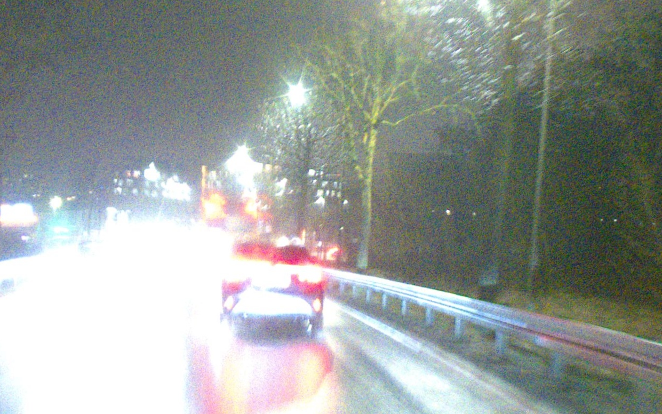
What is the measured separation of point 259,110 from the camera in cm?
3856

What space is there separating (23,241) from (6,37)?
2897cm

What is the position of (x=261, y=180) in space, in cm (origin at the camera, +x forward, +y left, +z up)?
(5011, 407, 150)

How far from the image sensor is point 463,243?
43.0 meters

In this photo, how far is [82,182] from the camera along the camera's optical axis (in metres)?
58.8

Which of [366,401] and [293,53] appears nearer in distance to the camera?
[366,401]

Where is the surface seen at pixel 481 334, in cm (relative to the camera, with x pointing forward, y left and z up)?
(1370, -238, -193)

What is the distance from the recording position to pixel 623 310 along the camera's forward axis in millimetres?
22050

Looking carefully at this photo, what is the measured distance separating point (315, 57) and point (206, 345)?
16585mm

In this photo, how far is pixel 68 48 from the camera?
84.4 feet

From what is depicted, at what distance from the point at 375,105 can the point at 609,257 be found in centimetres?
1174

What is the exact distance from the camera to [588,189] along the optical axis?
3561cm

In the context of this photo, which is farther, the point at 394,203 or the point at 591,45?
the point at 394,203

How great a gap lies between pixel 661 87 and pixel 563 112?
76.4ft

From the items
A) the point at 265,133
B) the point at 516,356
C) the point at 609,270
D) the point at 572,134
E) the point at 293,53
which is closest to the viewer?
the point at 516,356

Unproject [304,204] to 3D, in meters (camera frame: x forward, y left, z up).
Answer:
(38.41, 1.20, 0.11)

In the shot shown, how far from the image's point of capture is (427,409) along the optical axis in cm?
786

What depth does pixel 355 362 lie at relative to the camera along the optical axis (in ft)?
35.0

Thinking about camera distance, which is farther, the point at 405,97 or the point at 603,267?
the point at 603,267

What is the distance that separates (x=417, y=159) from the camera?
142ft

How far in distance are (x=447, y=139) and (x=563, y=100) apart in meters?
42.9

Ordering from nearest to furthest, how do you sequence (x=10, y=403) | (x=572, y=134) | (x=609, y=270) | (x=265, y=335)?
(x=10, y=403) < (x=265, y=335) < (x=609, y=270) < (x=572, y=134)

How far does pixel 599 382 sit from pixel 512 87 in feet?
21.0
